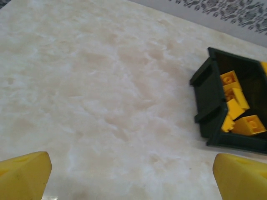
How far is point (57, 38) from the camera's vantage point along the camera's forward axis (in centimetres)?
34.2

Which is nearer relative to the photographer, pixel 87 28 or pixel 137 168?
pixel 137 168

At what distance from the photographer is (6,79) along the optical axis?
268 mm

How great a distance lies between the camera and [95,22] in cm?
39.8

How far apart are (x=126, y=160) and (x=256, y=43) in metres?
0.577

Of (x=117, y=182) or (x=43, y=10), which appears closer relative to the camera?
(x=117, y=182)

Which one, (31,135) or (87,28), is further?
(87,28)

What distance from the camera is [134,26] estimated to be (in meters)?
0.427

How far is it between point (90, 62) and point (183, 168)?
25.6cm

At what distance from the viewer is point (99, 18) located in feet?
1.338

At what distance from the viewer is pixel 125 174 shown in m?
0.236

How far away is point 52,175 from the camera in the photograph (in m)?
0.214

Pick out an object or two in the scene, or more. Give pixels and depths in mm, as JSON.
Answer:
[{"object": "black bin", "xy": [210, 104], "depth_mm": 274}]

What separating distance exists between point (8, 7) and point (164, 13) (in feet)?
1.315

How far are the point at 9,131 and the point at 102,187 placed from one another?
0.153m

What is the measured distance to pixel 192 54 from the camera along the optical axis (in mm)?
422

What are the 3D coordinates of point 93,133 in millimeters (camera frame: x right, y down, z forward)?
(-58, 50, 256)

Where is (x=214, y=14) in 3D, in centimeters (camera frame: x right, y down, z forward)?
(24.8, -25.7, 48.1)
